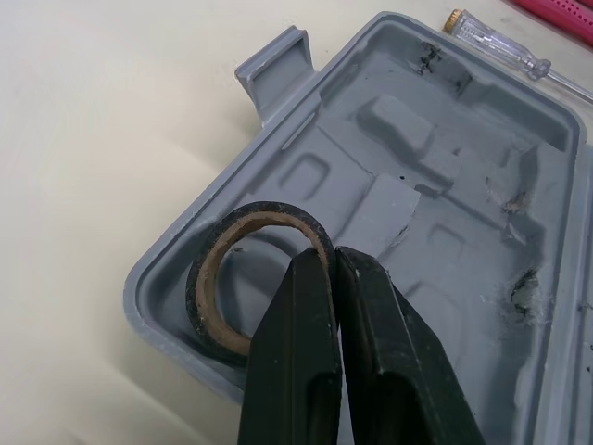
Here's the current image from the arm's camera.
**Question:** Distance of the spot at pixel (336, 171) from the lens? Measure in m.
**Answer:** Approx. 0.146 m

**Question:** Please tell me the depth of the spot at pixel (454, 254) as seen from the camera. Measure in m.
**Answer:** Approx. 0.143 m

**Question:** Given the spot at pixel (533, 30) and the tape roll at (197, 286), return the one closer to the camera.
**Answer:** The tape roll at (197, 286)

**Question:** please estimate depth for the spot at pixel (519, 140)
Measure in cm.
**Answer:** Approx. 19.0 cm

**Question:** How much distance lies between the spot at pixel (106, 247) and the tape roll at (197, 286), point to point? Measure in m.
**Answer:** Approx. 0.043 m

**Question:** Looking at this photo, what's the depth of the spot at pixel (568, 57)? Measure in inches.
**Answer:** Approx. 10.3 in

